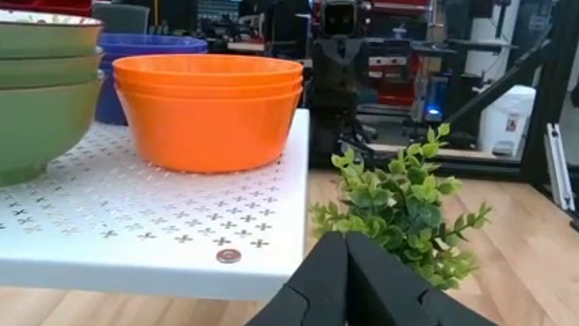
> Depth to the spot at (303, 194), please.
Roughly 244 millimetres from the viewpoint.
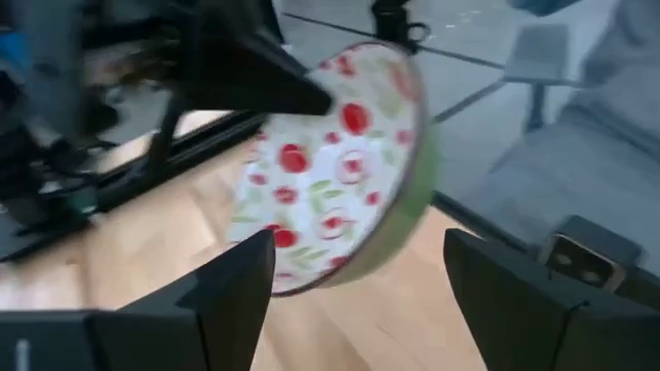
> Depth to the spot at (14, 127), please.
Roughly 370 millimetres from the viewpoint.
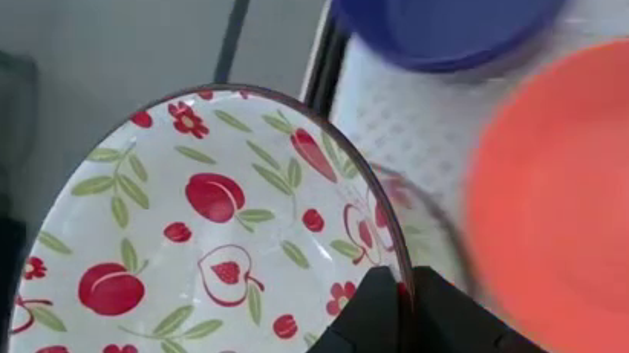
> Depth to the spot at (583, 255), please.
Roughly 208 millimetres from the viewpoint.
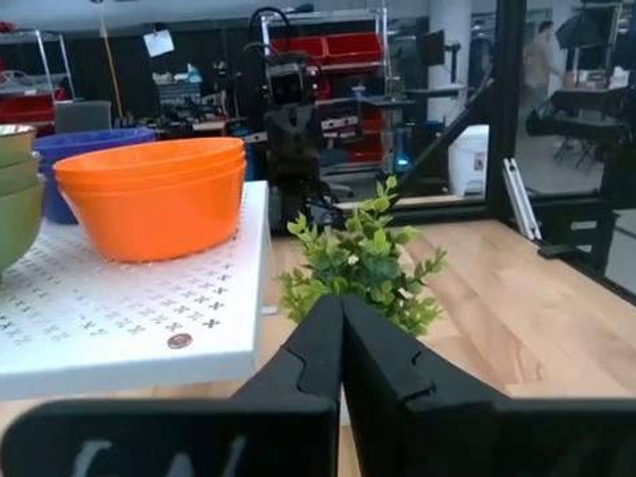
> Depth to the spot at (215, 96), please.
Roughly 4242 millimetres from the viewpoint.
